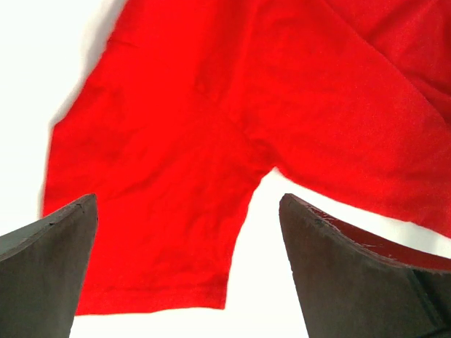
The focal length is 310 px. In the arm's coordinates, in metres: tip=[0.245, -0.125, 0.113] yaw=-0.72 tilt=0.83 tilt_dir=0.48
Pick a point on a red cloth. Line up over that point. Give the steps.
Red cloth: at (326, 83)
Spot straight below the gripper: (138, 173)
Offset right in the picture ≈ 0.184 m
Offset up in the picture ≈ 0.079 m
Picture right, in the arm's axes = (cos(yaw), sin(yaw)) = (cos(-0.72), sin(-0.72)) = (0.752, -0.659)
Picture up, in the arm's axes = (-sin(yaw), cos(yaw)) = (0.659, 0.752)
Move = offset right * picture right + offset up * picture up = 0.184 * (0.752, -0.659) + 0.079 * (0.659, 0.752) = (0.190, -0.062) m
New position = tip + move = (0.245, -0.125) + (0.190, -0.062) = (0.435, -0.187) m
Length of the move = sqrt(0.190^2 + (-0.062)^2) = 0.200 m
Lined up before moving (within 0.02 m)? 0.200 >= 0.02, so no
